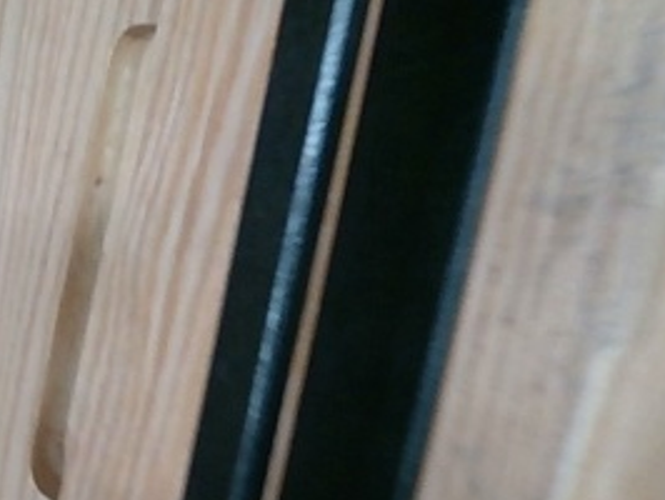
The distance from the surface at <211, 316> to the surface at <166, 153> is 4.2 cm.
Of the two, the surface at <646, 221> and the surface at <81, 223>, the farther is the surface at <81, 223>.
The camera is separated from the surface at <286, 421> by 16.7 cm.
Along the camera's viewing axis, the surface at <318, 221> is 14.2 cm out.
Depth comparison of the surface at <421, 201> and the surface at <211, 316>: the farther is the surface at <211, 316>.
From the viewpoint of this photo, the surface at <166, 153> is 22.2 cm away.
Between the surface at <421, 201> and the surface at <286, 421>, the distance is 4.4 cm.
